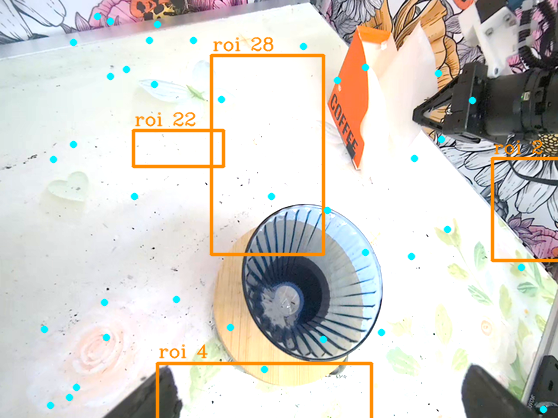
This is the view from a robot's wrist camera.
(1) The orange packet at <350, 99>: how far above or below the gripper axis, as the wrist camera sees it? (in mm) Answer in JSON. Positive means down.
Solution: {"down_mm": -41}
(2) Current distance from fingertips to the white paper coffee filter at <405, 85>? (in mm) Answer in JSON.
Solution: {"estimate_mm": 379}
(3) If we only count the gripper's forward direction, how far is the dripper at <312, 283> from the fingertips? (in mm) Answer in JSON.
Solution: {"estimate_mm": 136}
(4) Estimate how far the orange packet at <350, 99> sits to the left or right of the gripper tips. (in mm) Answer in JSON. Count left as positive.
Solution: {"left_mm": -48}
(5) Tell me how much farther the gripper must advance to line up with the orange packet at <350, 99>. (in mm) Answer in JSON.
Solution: {"estimate_mm": 390}
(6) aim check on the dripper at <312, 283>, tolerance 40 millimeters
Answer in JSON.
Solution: {"estimate": false}
